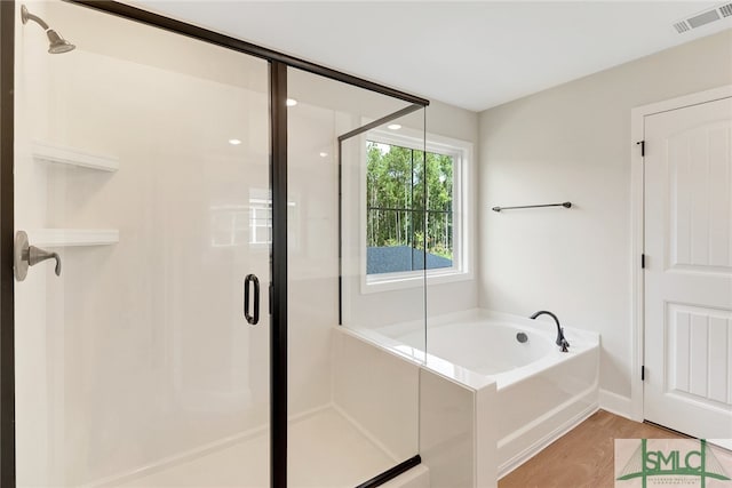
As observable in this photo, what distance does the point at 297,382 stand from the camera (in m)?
2.15

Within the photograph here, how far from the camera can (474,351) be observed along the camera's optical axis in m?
2.83

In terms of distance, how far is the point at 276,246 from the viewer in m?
1.49

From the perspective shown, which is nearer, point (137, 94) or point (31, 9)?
point (31, 9)

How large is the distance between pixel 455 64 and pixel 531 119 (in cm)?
91

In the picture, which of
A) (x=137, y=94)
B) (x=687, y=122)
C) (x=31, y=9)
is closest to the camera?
(x=31, y=9)

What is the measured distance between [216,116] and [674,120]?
8.86ft

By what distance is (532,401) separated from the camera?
6.32 ft

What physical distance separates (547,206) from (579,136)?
0.54 metres

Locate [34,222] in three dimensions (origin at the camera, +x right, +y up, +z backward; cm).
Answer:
(-115, 8, -118)

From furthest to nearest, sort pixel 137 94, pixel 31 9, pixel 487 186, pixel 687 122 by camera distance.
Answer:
pixel 487 186
pixel 687 122
pixel 137 94
pixel 31 9

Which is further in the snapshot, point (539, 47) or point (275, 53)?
point (539, 47)

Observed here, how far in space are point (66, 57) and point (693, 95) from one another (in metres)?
3.24

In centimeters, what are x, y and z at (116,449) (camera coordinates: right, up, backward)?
(-122, -101, -166)

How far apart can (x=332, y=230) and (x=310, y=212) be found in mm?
205

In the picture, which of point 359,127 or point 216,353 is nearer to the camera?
point 216,353

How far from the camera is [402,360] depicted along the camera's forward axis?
1822mm

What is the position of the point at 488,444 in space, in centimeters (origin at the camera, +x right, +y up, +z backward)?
(53, -86, -145)

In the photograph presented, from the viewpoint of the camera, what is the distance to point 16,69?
915mm

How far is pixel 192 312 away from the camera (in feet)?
6.08

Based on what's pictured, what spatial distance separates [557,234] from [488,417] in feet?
5.64

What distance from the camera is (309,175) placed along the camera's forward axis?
2.22 m

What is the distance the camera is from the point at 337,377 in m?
2.25
